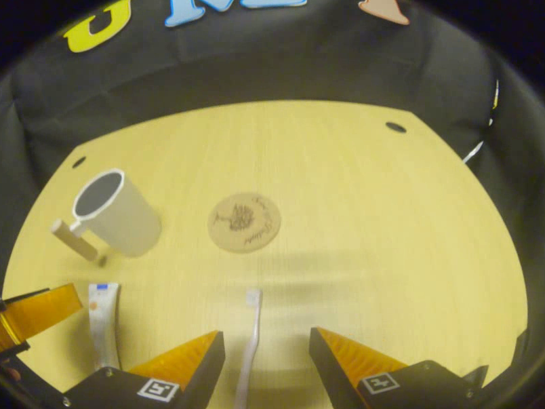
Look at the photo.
9 inches of clearance, enough for the round cork coaster? True or false?
True.
Which object has the greater depth, the round cork coaster or the toothbrush?
The round cork coaster.
For this image, determine the depth of the white cup.
7.5 inches.
